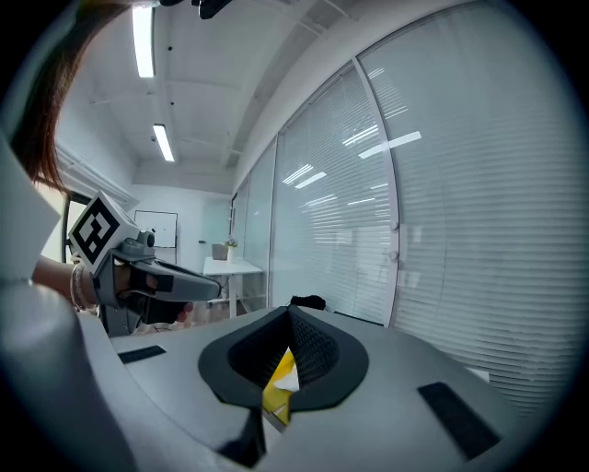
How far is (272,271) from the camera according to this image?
126.2 centimetres

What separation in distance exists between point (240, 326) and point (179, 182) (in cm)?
459.6

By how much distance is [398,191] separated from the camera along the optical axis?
43.6 centimetres

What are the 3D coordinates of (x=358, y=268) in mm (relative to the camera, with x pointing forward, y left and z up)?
(562, -272, -140)

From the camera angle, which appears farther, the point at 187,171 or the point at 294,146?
the point at 187,171

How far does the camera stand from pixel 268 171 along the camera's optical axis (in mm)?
1566

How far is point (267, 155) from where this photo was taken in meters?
1.68

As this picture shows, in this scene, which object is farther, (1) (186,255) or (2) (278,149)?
(1) (186,255)

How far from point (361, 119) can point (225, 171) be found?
14.272 ft

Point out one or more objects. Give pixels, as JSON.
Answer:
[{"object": "box", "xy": [273, 395]}]

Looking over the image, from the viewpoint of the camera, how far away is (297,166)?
40.42 inches

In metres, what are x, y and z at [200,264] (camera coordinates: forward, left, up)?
(3.359, 2.618, -0.766)

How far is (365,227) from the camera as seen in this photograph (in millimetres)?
545

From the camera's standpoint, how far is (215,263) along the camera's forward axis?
1.70m

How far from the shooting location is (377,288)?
479 millimetres

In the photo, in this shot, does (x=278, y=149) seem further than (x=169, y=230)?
No

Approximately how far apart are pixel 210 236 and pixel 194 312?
2398 mm

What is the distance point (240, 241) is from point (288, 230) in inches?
70.81
